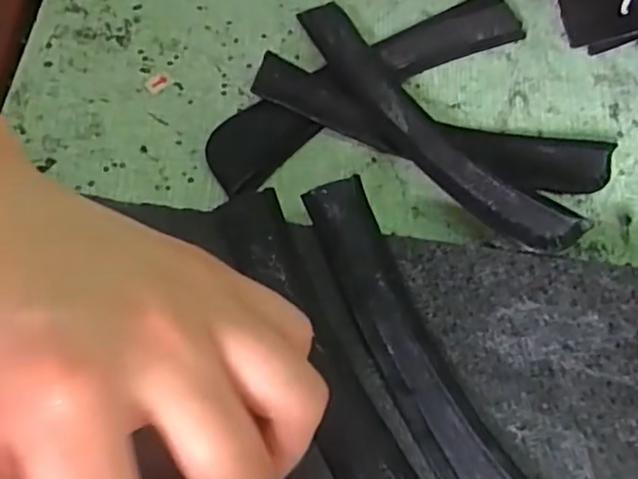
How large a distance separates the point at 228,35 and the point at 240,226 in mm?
110

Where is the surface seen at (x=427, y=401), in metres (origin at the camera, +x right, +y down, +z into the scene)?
(0.035, 0.053, 0.202)

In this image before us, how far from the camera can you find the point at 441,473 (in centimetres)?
19.5

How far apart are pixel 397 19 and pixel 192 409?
8.61 inches

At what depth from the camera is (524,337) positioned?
0.216m

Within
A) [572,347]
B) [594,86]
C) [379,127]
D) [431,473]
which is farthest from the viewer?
[594,86]

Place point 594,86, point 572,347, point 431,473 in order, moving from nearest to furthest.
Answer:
point 431,473 → point 572,347 → point 594,86

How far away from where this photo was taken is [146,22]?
28.5 cm

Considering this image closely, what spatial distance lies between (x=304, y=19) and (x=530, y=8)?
0.115 metres

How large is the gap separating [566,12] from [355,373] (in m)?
0.213

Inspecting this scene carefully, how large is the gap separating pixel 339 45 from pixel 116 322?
185 mm

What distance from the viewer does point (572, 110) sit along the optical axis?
0.936ft

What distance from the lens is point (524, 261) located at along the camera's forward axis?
22.7cm

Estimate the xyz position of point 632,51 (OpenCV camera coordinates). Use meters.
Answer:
(0.153, -0.091, 0.300)

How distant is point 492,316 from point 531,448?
0.148 ft

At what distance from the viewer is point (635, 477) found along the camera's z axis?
0.200 meters

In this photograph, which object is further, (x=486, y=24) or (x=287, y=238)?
(x=486, y=24)

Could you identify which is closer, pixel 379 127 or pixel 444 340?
pixel 444 340

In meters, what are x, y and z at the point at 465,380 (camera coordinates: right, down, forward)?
(0.050, 0.048, 0.208)

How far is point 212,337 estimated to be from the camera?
0.515 ft

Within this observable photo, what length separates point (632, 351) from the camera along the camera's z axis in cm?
21.7

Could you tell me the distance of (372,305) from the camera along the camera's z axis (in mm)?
213

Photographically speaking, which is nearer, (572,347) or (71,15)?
(572,347)
